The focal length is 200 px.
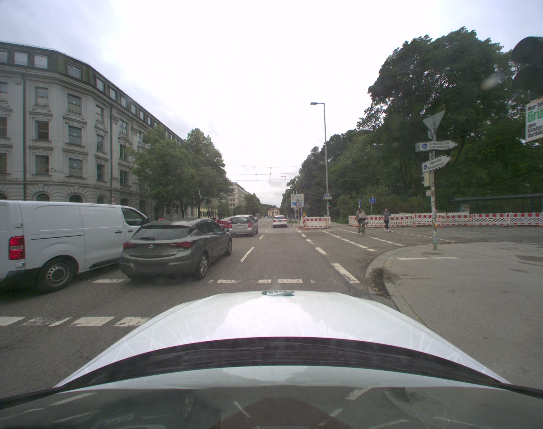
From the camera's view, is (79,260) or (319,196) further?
(319,196)

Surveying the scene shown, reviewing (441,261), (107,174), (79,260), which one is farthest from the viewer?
(107,174)

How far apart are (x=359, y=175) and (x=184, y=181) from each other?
26.9 m

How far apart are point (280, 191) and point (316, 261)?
30.7 meters

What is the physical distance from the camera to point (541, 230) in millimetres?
12971

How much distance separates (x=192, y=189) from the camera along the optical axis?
28.8m

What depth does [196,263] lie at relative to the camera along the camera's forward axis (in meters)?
4.58

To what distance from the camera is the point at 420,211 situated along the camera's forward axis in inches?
944

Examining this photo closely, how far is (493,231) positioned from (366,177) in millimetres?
25708

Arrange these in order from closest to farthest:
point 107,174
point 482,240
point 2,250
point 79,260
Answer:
point 2,250
point 79,260
point 482,240
point 107,174

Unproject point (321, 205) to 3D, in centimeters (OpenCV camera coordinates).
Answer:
(899, -155, 3971)

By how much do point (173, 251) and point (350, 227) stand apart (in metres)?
19.1

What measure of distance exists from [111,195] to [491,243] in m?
40.7

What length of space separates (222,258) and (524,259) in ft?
30.9

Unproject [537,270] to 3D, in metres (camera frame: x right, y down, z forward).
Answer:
(6.34, 1.35, 4.91)

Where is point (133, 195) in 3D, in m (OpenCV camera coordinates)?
(-24.36, -2.97, 35.02)

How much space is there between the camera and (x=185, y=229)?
178 inches

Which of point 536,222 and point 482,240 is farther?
point 536,222

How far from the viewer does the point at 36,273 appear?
3.81 m

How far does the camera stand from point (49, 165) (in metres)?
28.6

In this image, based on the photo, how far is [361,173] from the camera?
1448 inches

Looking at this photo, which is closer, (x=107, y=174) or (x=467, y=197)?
(x=467, y=197)

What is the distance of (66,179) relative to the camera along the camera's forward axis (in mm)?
25776
